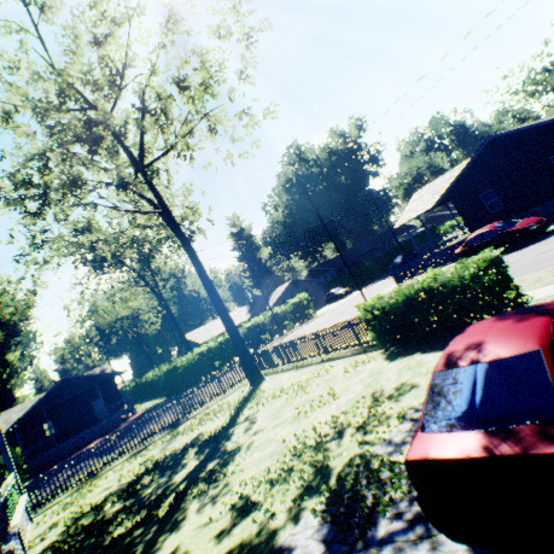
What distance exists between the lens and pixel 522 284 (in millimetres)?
13209

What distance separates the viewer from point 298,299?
48.2 m

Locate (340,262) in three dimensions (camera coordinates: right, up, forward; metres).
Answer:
(11.81, 2.98, 72.67)

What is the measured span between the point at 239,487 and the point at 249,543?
8.18 feet

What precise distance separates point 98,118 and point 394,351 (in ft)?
54.5

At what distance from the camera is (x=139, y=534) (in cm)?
950

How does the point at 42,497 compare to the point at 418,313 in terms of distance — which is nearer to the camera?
the point at 418,313

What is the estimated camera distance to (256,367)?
21.4 metres

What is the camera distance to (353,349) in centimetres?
1707

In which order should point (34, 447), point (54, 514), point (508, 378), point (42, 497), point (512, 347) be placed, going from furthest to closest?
point (34, 447) > point (42, 497) > point (54, 514) > point (512, 347) > point (508, 378)

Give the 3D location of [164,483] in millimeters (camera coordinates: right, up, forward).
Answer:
(-3436, -6187, 12361)

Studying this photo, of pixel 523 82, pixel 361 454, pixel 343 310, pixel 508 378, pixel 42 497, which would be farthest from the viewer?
pixel 523 82

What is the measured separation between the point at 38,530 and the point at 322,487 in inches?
522

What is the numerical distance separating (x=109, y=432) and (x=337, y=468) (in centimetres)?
3509

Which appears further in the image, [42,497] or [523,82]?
[523,82]

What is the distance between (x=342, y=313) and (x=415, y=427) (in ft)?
89.5

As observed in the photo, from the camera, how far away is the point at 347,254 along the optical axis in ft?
257

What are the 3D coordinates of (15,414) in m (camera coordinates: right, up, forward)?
(-28.50, -14.74, 42.77)

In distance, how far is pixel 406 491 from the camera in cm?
594

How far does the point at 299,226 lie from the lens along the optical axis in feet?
247

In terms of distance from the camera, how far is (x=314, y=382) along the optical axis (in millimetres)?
15042

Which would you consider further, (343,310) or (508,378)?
(343,310)

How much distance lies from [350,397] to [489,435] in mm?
7602
